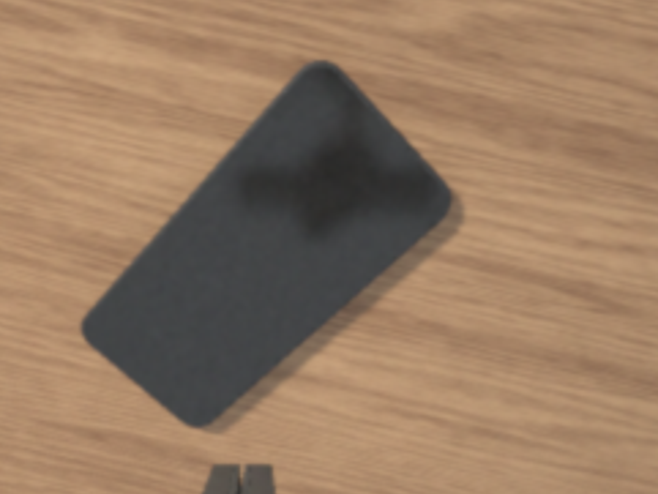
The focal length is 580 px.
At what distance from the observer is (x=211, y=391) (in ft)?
0.817

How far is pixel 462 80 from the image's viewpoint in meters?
0.220

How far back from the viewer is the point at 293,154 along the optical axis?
220 mm

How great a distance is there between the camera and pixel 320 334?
0.815 feet

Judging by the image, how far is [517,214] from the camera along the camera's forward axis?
0.761 feet

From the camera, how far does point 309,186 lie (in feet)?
0.732

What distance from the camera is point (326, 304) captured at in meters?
0.236

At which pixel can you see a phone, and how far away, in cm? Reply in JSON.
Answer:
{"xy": [268, 247], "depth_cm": 23.0}
